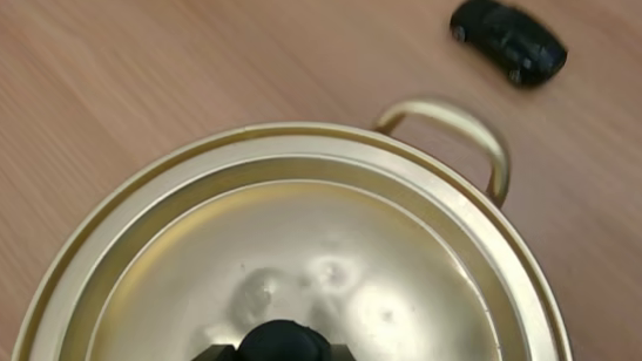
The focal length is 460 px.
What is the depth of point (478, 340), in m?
0.147
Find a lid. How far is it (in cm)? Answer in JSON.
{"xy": [329, 227], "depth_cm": 15.7}
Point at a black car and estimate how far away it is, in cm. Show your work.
Position in the image: (504, 32)
Endpoints: (462, 5), (554, 74)
Size in pixels = √((554 - 462)² + (74 - 5)²) = 115 px
Physical size ≈ 6.4 cm
Depth = focal length · physical size / size in pixels = 460 · 6.4 / 115 = 25.6 cm
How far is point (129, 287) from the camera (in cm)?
15.4
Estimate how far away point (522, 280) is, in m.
0.141
